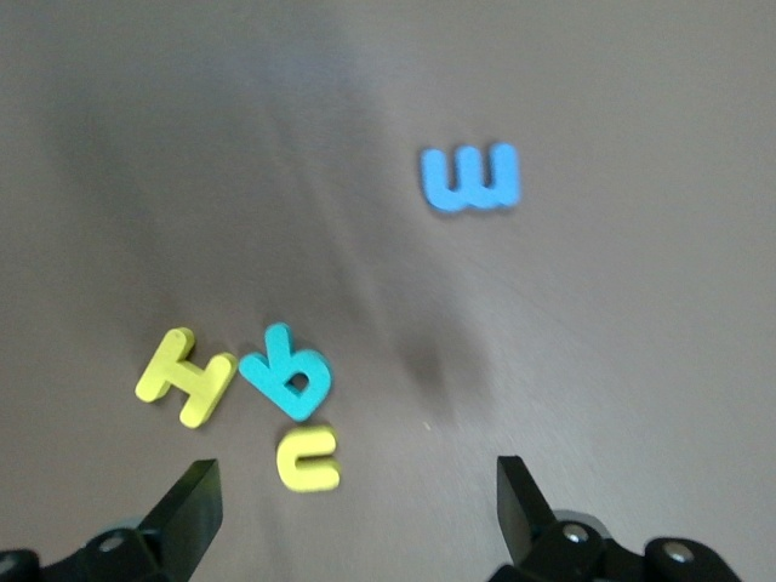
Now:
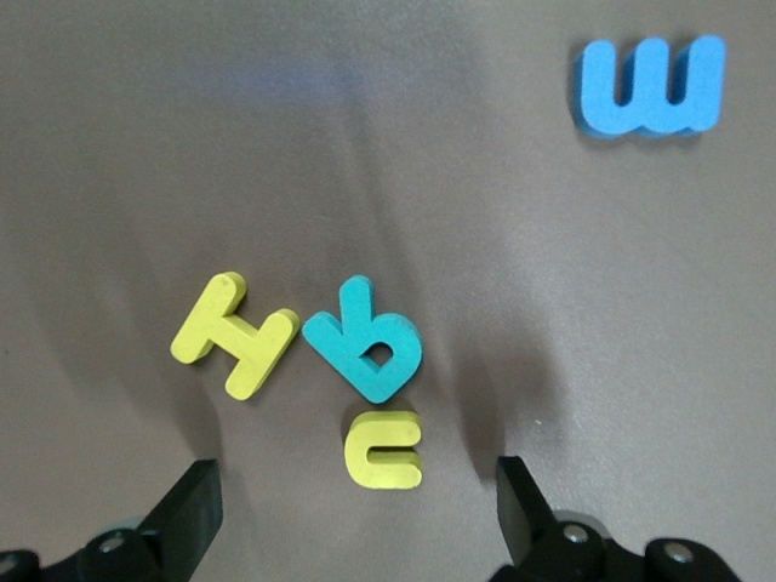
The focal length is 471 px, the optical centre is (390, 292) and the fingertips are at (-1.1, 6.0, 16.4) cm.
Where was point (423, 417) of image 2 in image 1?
[337, 429]
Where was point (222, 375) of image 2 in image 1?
[177, 409]
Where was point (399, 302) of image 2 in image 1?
[311, 340]
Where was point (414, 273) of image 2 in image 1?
[320, 317]
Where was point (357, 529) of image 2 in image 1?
[292, 527]
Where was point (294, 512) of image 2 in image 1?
[241, 517]
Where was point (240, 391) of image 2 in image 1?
[192, 420]
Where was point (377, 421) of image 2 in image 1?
[301, 435]
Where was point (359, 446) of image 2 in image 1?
[288, 457]
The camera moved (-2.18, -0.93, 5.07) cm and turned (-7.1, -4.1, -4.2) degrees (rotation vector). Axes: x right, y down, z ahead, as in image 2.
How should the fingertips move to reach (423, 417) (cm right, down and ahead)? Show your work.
In image 1: (337, 429)
Lens distortion: small
Without the rotation = (337, 429) rotated by (7.1, 4.1, 4.2) degrees = (364, 364)
Disparity in x = 364 - 423 = -59 px
Pixels from centre = 364 - 390 = -26 px
Depth = (focal length * move right - pixels from centre * move ahead) / disparity = (471 * (-2.18) - (-26) * 5.07) / (-59) = (-1026.78 - (-131.82)) / (-59) = -894.96 / (-59) = 15.2 cm
Right of the camera = (x - centre x) * depth / focal length = (423 - 390) * 15.2 / 471 = 1.1 cm
Down from the camera = (y - centre y) * depth / focal length = (417 - 292) * 15.2 / 471 = 4.0 cm
From the fingertips = (right, down, depth) - fingertips = (1.1, 4.0, 15.2) - (-1.1, 6.0, 16.4) = (2.2, -2.0, -1.2) cm
If I closed now, would that point be between the fingertips? no
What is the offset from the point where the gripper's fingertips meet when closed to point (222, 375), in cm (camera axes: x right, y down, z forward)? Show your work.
In image 1: (177, 409)
Lens distortion: small
Without the rotation = (177, 409) rotated by (7.1, 4.1, 4.2) degrees = (215, 332)
Disparity in y = 332 - 375 = -43 px
Pixels from centre = 332 - 292 = 40 px
Depth = (focal length * move down - pixels from centre * move ahead) / disparity = (471 * (-0.93) - 40 * 5.07) / (-43) = (-438.03 - 202.8) / (-43) = -640.83 / (-43) = 14.9 cm
Right of the camera = (x - centre x) * depth / focal length = (222 - 390) * 14.9 / 471 = -5.3 cm
Down from the camera = (y - centre y) * depth / focal length = (375 - 292) * 14.9 / 471 = 2.6 cm
From the fingertips = (right, down, depth) - fingertips = (-5.3, 2.6, 14.9) - (-1.1, 6.0, 16.4) = (-4.2, -3.4, -1.5) cm
If I closed now, would that point be between the fingertips? no
